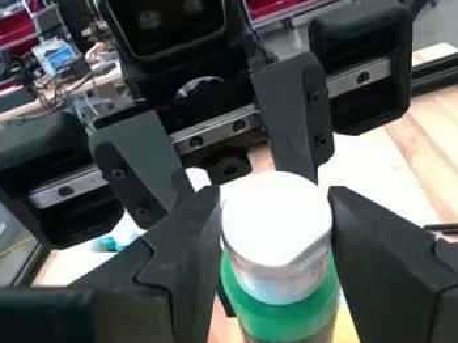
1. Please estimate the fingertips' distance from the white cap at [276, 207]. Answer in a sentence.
Measured from the fingertips, the white cap at [276, 207] is 7 mm away.
